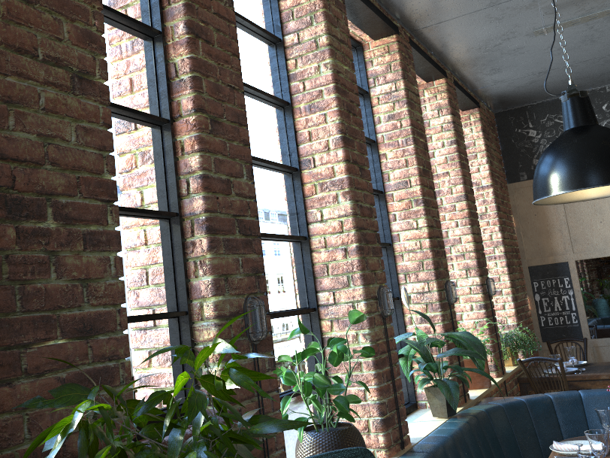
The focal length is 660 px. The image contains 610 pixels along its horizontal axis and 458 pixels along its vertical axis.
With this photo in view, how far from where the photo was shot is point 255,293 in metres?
2.25

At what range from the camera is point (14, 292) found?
1350 mm

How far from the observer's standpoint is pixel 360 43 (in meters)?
4.45

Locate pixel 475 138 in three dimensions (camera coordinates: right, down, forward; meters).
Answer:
(1.65, -0.89, 6.56)

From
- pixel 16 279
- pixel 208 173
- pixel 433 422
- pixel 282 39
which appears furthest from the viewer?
pixel 433 422

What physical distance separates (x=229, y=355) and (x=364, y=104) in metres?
2.78

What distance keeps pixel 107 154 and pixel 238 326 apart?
0.72 m

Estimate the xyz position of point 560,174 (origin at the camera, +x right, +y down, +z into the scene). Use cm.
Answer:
(110, -24, 296)

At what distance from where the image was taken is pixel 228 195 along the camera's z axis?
2.19m

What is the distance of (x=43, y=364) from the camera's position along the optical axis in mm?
1392

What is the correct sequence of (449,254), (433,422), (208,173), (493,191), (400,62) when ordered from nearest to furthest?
(208,173) → (433,422) → (400,62) → (449,254) → (493,191)

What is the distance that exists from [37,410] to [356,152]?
2.27 meters

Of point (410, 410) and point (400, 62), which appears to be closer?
point (410, 410)

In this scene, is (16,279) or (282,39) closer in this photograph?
(16,279)

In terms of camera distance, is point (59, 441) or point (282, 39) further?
point (282, 39)

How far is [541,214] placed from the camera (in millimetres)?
7037

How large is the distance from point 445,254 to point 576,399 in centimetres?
113

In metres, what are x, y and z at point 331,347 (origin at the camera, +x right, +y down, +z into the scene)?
(0.11, 0.48, 2.74)

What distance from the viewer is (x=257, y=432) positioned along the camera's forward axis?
1.10 meters

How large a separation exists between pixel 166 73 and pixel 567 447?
8.92ft

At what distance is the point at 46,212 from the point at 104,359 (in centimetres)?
37

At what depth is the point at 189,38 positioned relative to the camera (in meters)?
2.12

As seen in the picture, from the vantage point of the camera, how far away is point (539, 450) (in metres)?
4.05
